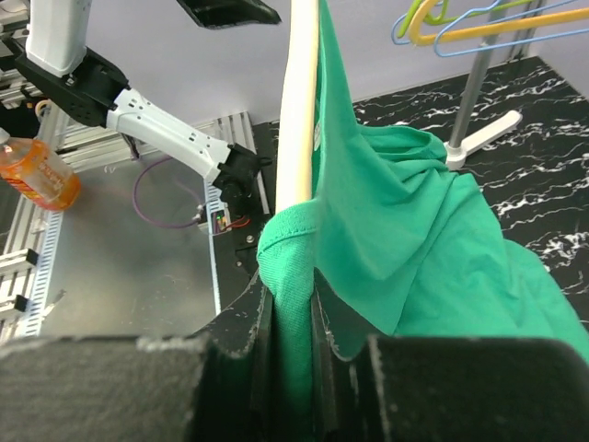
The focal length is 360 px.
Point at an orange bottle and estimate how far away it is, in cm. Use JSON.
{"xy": [33, 169], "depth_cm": 72.5}
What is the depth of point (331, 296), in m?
0.107
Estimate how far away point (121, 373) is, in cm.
3.2
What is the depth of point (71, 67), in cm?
48.4
